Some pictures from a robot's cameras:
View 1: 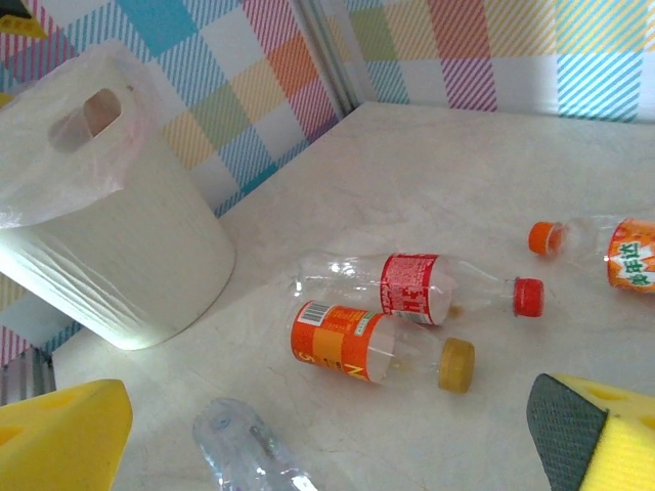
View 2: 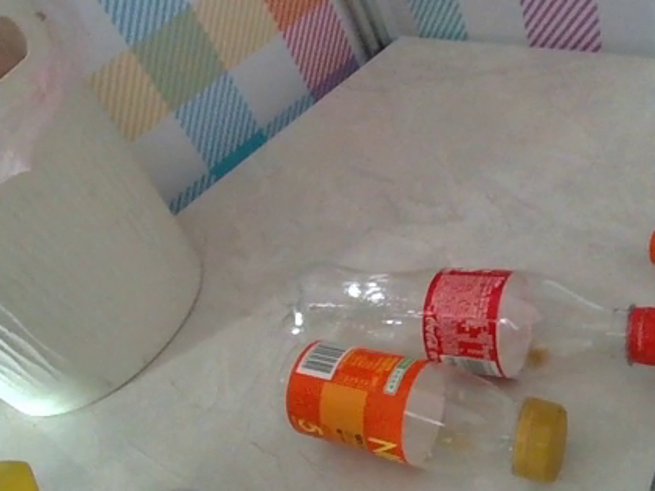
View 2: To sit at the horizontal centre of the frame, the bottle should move left.
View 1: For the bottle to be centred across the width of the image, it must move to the left.
